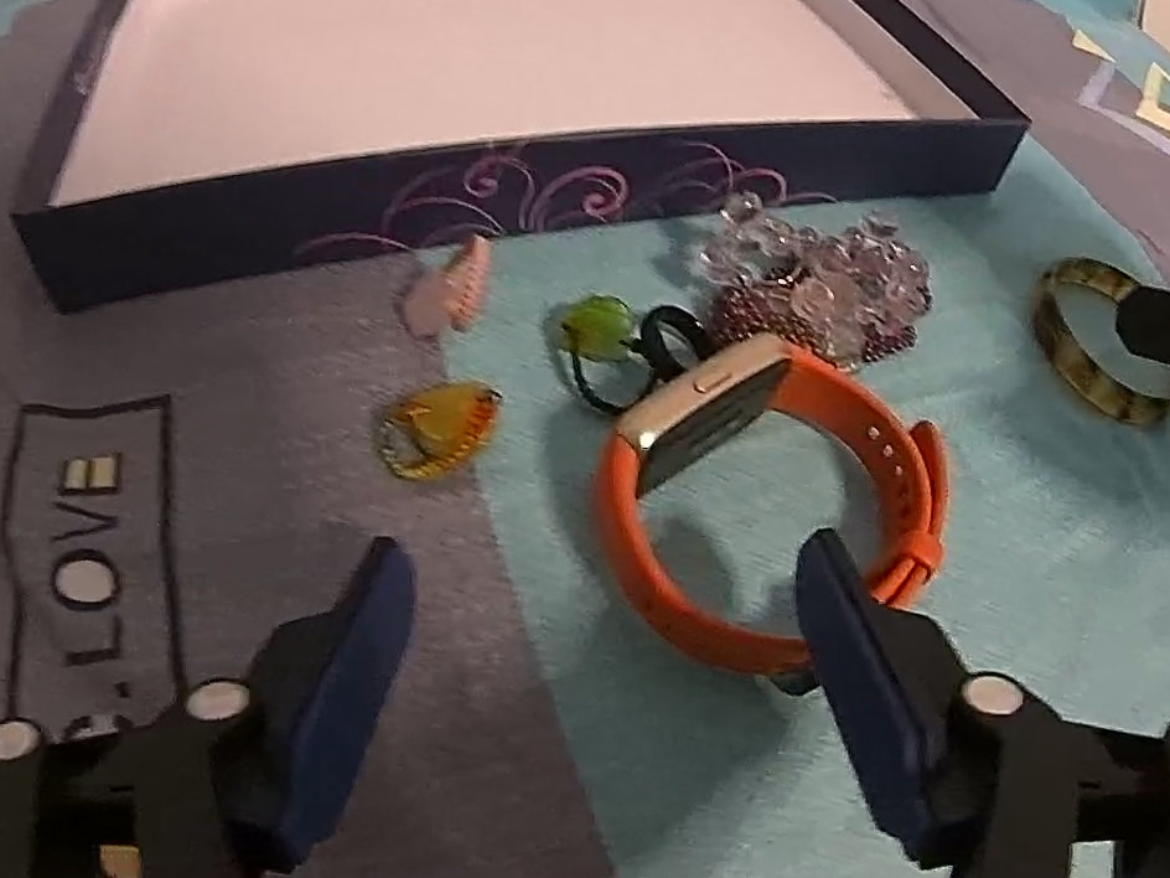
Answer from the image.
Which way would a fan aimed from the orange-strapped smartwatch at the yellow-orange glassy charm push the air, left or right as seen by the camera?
Left.
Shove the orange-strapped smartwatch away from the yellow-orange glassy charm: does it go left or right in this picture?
Right.
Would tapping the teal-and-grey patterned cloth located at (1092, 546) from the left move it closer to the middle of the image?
No.
